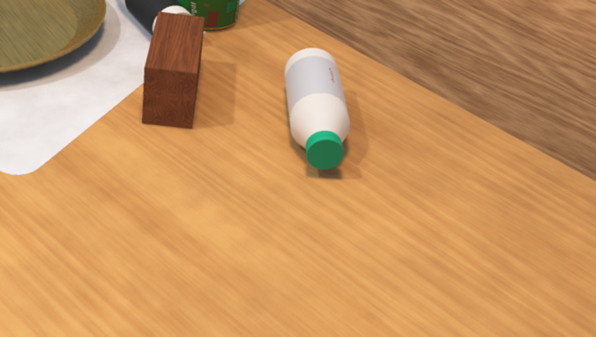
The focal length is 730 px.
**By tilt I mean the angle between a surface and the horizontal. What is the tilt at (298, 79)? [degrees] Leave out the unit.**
48

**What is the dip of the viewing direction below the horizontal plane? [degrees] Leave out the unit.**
36

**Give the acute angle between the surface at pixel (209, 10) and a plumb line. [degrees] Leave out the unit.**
0

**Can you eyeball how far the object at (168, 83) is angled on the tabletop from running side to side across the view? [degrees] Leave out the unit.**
88

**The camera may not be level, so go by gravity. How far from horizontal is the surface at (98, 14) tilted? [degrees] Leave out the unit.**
39

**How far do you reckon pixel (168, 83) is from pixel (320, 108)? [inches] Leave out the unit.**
5.0

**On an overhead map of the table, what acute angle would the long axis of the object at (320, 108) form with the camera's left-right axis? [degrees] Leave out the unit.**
86

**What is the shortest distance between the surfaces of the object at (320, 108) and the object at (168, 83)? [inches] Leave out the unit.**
3.1

